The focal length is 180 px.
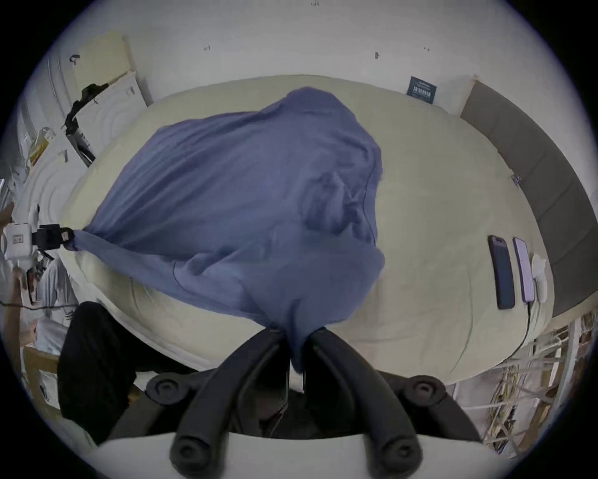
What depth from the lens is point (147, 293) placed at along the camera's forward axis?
19.7 centimetres

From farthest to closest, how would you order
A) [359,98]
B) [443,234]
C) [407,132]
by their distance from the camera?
[359,98] > [407,132] > [443,234]

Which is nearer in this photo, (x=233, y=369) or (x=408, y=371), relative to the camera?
(x=233, y=369)

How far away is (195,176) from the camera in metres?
0.251

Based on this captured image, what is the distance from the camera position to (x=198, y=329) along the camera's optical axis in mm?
180

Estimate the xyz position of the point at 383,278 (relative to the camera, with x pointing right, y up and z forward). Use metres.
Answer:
(0.102, -0.046, 0.195)

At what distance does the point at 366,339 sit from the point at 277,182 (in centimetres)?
22.7

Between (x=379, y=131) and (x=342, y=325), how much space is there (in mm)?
415

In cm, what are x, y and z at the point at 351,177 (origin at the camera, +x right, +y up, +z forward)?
(8.2, 9.9, 26.1)

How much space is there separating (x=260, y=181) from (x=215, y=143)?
14.7cm

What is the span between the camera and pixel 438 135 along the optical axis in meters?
0.369

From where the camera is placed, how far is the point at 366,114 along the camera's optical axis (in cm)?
38.8

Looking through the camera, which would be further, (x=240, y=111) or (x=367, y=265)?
(x=240, y=111)

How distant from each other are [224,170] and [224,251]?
0.451ft

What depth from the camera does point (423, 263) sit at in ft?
0.659

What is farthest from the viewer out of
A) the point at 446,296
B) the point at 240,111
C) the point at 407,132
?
the point at 240,111

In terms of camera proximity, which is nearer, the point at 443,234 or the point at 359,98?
the point at 443,234

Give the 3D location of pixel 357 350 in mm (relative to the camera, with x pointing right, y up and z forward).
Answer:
(64, -121, 163)

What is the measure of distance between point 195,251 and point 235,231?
0.195 ft

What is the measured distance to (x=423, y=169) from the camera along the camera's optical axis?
283 millimetres

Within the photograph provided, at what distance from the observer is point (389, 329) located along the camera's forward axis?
169mm

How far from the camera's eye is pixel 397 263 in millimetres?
203

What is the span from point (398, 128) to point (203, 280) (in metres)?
0.539
